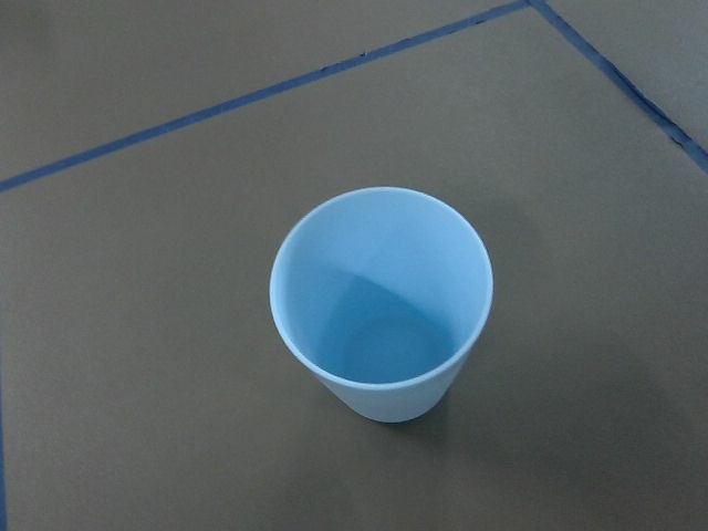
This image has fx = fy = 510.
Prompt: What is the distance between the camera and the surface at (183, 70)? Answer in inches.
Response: From the lens, the surface at (183, 70) is about 14.8 inches away.

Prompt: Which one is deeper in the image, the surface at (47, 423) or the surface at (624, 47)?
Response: Looking at the surface at (624, 47) and the surface at (47, 423), the one further back is the surface at (624, 47).

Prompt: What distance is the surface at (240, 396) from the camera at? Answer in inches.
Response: The estimated depth of the surface at (240, 396) from the camera is 9.8 inches.

